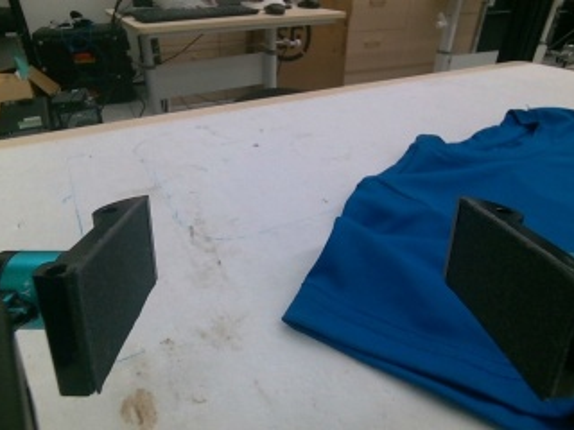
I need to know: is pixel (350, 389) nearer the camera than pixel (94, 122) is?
yep
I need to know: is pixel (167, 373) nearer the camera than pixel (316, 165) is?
yep
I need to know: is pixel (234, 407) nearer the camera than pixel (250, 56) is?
yep
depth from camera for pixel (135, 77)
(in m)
From the look of it, pixel (135, 77) is 2.407 m from the camera.
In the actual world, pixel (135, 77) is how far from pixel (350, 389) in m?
From pixel (135, 77) to pixel (350, 389) it is 2.639 m.
